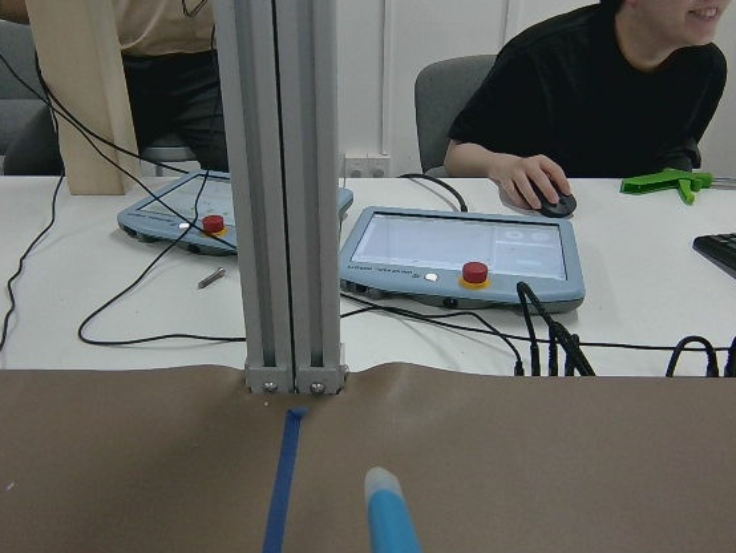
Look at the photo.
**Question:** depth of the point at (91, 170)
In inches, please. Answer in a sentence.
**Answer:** The estimated depth of the point at (91, 170) from the camera is 39.8 inches.

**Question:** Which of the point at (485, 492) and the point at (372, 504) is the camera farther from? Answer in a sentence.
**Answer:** In this photo, of the point at (485, 492) and the point at (372, 504), the more distant one is the point at (485, 492).

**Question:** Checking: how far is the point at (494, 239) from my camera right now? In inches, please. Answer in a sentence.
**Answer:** The camera is separated from the point at (494, 239) by 32.5 inches.

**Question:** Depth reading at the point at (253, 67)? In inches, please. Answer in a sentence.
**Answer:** Looking through the camera, the point at (253, 67) is about 12.8 inches away.

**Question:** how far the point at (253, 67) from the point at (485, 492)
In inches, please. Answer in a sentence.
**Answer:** The actual distance between the point at (253, 67) and the point at (485, 492) is close to 10.8 inches.

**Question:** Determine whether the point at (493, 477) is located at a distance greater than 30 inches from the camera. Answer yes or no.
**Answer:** no

